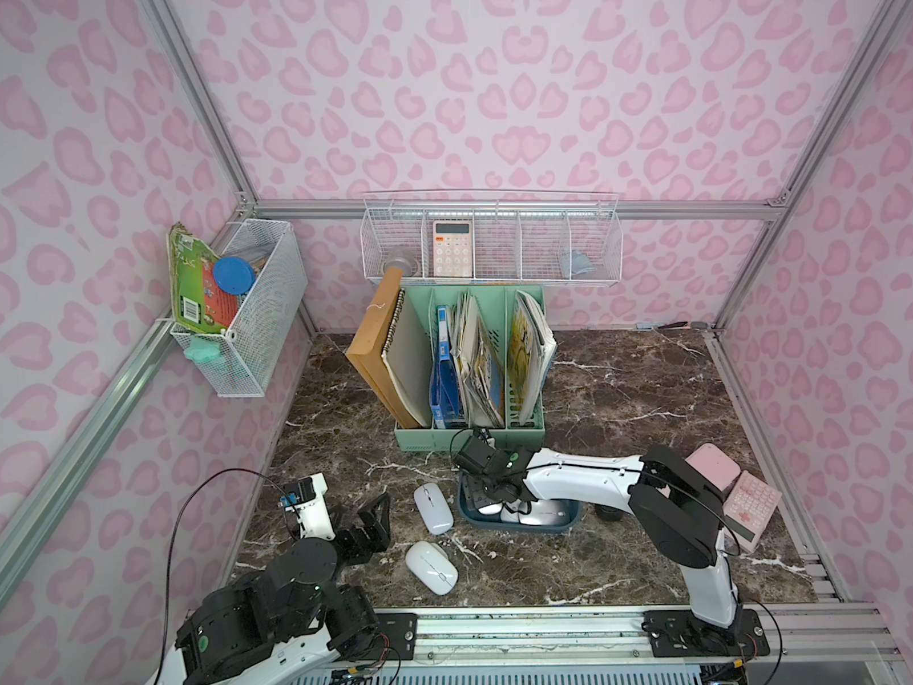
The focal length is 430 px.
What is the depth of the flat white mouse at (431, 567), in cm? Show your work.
Actual span ≈ 7.6 cm
Edges: (416, 582), (446, 552)
Span in pixels = √((446 − 416)² + (582 − 552)²) = 42 px
Distance = focal length × actual span / span in pixels = 430 × 7.6 / 42 = 77.8 cm
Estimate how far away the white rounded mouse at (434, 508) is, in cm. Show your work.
Actual span ≈ 12.1 cm
Edges: (420, 482), (447, 534)
Span in pixels = √((447 − 420)² + (534 − 482)²) = 59 px
Distance = focal length × actual span / span in pixels = 430 × 12.1 / 59 = 88.2 cm
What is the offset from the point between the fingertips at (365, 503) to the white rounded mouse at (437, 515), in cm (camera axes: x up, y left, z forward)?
-8.7, -9.1, 18.8
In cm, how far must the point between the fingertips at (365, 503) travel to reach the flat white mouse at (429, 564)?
20.3
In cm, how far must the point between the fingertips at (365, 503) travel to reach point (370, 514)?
10.4
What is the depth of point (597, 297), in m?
1.196
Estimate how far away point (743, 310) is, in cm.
117.7
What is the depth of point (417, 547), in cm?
84.7
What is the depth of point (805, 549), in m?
0.865
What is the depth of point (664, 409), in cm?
105.8
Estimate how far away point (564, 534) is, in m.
0.863
